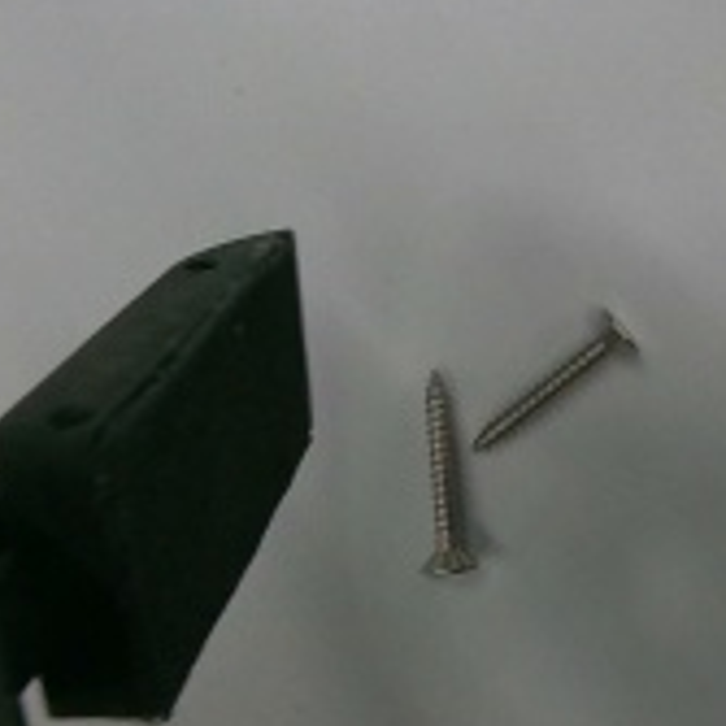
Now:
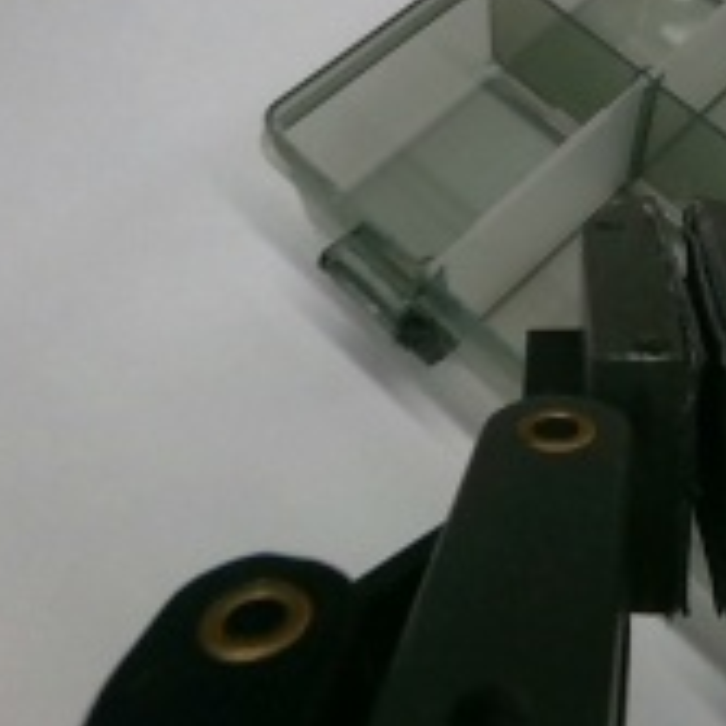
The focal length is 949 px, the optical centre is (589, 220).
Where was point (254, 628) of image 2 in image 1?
on the gripper
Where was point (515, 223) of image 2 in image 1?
out of view
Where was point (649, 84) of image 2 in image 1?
out of view
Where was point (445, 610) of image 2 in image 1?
on the gripper
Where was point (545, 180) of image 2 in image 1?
out of view
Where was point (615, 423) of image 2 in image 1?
on the gripper
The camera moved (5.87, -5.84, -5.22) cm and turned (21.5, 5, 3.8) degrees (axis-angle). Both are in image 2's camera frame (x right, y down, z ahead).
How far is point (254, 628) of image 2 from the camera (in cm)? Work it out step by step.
In image 1: it moves with the camera, so can't triangulate
Depth ≈ 5.9 cm
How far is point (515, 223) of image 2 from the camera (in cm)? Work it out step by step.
In image 1: out of view, so can't triangulate
Depth ≈ 19.0 cm
